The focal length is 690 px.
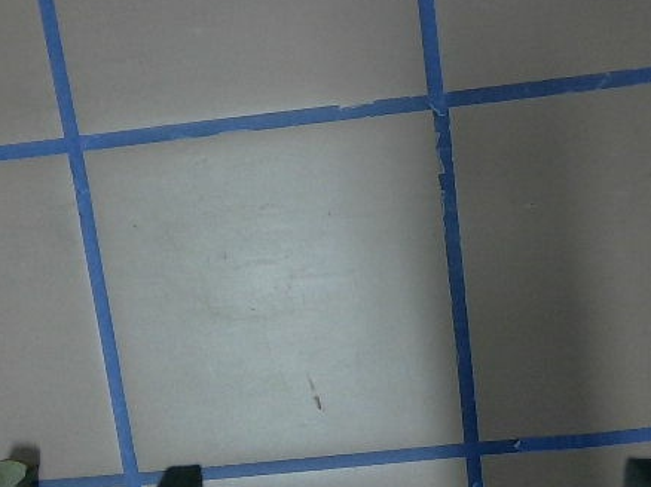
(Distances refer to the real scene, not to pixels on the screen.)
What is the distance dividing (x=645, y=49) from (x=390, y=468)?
324 mm

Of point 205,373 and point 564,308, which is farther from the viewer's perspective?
point 205,373

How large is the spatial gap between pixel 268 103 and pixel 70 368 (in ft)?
0.756

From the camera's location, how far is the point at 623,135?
0.428 meters

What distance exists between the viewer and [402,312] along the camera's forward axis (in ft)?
1.514

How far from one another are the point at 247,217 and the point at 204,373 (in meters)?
0.114

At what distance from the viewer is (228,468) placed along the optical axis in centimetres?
49.3

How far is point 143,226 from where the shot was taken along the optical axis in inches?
18.31

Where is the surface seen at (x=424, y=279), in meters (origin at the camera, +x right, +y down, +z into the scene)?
(0.066, 0.024, 0.456)

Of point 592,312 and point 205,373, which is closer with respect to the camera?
point 592,312

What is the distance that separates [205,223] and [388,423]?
18.6cm

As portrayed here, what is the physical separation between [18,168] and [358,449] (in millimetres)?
298

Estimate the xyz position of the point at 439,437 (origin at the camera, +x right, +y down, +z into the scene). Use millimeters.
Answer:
(79, 134, 476)

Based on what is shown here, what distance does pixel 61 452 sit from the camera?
1.643 feet

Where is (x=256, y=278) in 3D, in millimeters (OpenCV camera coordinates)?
(-46, 23, 465)

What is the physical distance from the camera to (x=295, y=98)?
1.447 feet

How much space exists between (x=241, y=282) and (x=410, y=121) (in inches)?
6.12

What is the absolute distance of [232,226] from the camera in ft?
1.509

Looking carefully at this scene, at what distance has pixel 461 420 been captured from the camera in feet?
1.549

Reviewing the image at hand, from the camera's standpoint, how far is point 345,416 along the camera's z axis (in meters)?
0.478

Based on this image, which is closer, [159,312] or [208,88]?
[208,88]
